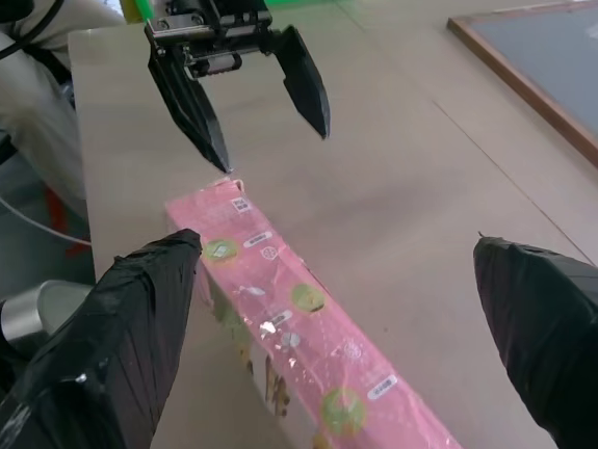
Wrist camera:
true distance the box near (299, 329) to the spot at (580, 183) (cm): 32.4
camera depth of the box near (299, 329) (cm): 24.5
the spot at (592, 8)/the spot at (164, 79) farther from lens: spot at (592, 8)
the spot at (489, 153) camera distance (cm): 41.4
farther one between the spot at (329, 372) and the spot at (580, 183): spot at (580, 183)
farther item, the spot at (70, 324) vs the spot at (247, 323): spot at (247, 323)
